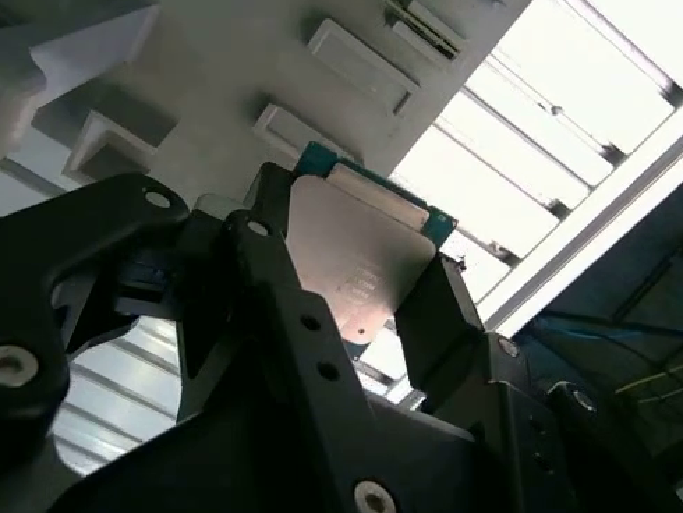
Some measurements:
I want to know how far the spot at <258, 62> is from the cpu at pixel <356, 253>. A rough figure will do.

161 mm

The cpu at pixel <356, 253> — depth? A rough figure will do.

144 mm

how far away is the spot at <258, 62> from the camera in this shot
A rough figure will do.

267 mm

